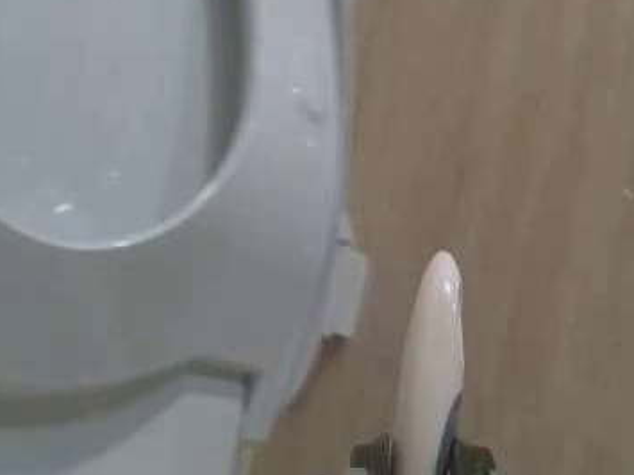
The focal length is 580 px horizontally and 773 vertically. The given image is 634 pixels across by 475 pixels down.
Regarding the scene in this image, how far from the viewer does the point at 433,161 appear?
0.773 meters

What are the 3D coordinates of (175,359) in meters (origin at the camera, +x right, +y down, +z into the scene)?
(-0.089, 0.059, 0.385)

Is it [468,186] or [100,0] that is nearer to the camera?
[100,0]

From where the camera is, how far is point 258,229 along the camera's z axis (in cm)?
39.7

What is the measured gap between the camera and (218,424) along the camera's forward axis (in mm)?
422

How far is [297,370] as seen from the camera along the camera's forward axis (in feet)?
1.447

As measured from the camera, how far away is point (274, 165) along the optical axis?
402mm

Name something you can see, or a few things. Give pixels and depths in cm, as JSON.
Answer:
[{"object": "toilet brush", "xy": [424, 384], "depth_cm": 19.2}]

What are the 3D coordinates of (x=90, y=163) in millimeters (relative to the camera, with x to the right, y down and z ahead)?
(-142, -35, 394)

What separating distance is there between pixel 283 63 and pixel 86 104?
0.416 feet

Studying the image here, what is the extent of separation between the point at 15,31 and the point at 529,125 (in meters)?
0.530

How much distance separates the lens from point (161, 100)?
42.1 cm

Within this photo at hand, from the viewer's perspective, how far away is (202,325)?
0.389 m

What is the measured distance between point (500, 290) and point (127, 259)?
0.453 meters

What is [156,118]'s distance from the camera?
417 mm

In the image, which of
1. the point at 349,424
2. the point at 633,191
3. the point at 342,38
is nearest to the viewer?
the point at 342,38

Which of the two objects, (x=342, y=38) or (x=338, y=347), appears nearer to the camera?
(x=342, y=38)

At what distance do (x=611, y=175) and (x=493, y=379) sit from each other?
21.4cm
